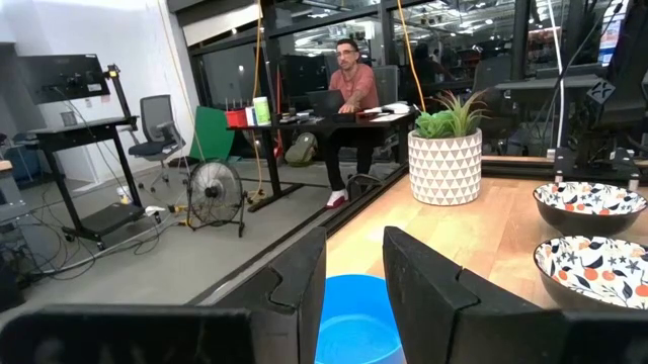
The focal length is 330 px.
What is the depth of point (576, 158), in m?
0.626
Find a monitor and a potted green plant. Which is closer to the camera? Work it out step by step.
Monitor: at (62, 77), depth ≈ 257.2 cm
Potted green plant: at (443, 141), depth ≈ 56.5 cm
Compare the depths: 56.5 < 257.2
Answer: potted green plant
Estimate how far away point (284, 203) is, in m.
3.029
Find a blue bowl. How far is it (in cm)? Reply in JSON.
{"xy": [358, 340], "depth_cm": 32.8}
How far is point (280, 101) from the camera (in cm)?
351.7
